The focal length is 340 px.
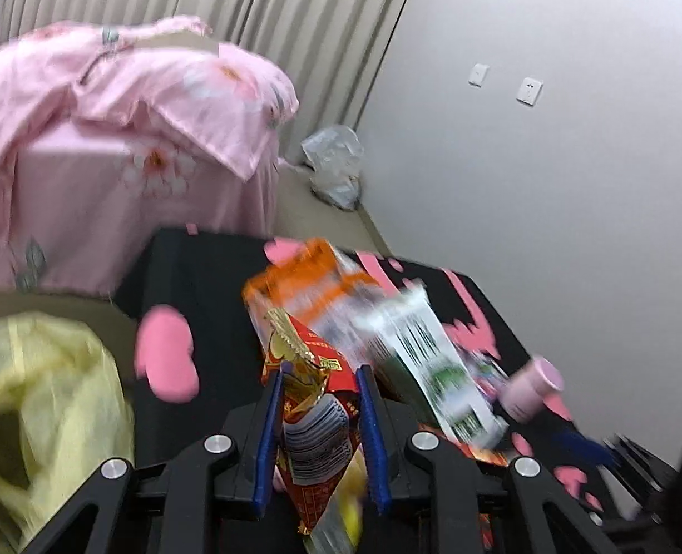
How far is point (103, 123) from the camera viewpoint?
0.35 meters

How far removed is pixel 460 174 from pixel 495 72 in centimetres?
43.1

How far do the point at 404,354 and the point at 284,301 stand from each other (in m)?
0.12

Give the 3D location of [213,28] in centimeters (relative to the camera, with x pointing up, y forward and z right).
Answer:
(149.3, 152.9, -71.2)

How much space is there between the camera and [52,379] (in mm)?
184

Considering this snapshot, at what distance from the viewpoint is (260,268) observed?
37.4 centimetres

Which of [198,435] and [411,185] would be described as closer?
[198,435]

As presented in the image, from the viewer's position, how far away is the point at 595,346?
641mm

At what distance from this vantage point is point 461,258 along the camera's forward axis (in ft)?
3.79

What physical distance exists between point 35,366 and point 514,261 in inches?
42.16

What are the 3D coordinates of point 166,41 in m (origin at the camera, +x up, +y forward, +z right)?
(0.415, 0.430, -0.290)

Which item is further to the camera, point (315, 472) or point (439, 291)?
point (439, 291)

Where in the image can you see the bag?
(3,415)

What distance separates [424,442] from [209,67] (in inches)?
18.30

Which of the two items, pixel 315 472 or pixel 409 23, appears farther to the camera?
pixel 409 23

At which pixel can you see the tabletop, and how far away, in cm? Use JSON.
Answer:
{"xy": [203, 287], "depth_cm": 31.1}

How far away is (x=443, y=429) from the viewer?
0.809ft

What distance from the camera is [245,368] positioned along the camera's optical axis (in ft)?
0.85

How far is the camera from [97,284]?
0.46 m
